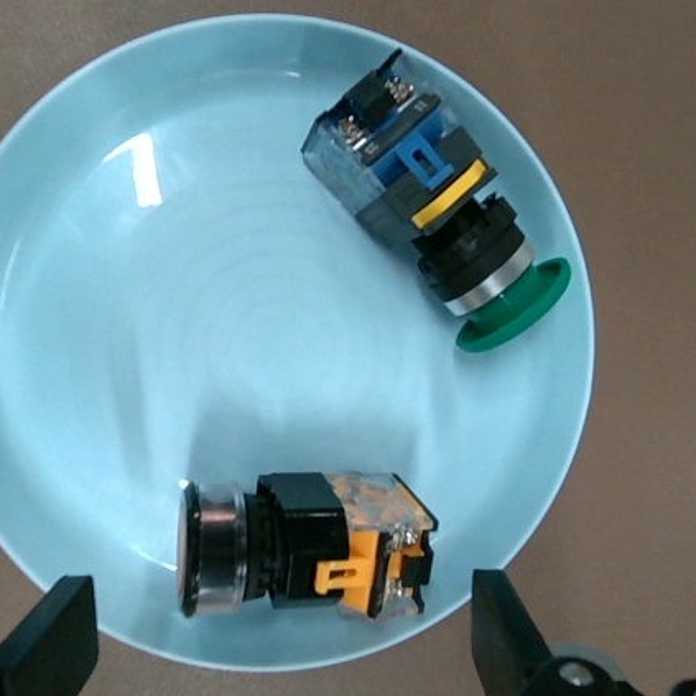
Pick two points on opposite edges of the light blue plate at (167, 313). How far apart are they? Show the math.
Physical size ≈ 18.4 cm
Opposite edges: (263, 17), (263, 670)
Size in the image = 670 - 17 = 653 px
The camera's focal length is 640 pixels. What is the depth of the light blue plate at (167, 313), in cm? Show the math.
Distance from the camera = focal length × physical size / size in the image = 640 × 18.4 / 653 = 18.0 cm
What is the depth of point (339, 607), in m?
0.174
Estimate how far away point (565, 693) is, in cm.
9.9
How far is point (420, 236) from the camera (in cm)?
17.3
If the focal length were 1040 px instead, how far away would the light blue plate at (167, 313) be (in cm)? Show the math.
Distance from the camera = focal length × physical size / size in the image = 1040 × 18.4 / 653 = 29.3 cm
